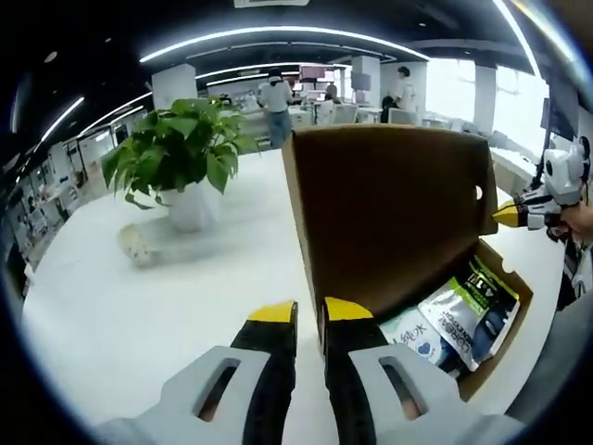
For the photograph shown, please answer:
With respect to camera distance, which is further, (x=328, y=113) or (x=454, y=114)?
(x=454, y=114)

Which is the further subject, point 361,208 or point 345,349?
point 361,208

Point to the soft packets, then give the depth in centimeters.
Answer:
[454,315], 15.9 centimeters

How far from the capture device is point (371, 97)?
499.9 cm

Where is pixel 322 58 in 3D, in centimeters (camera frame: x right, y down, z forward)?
(60.0, -517.4, 495.9)

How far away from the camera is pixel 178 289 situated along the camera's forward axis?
0.284m

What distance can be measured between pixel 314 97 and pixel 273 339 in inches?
145.25

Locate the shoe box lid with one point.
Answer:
[394, 209]

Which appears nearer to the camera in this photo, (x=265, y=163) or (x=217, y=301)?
(x=217, y=301)

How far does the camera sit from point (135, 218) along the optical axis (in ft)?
1.594

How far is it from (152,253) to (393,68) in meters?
7.150

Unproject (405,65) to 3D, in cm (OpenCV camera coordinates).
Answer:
(310.2, -463.8, 413.3)

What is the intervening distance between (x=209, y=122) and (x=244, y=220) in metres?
0.236

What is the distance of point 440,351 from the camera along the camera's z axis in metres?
0.132

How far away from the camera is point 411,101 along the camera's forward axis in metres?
2.548

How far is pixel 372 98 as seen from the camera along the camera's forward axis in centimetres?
502.5

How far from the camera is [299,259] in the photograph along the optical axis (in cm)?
34.8

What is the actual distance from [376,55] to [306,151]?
272.52 inches

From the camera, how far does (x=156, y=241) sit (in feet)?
1.285
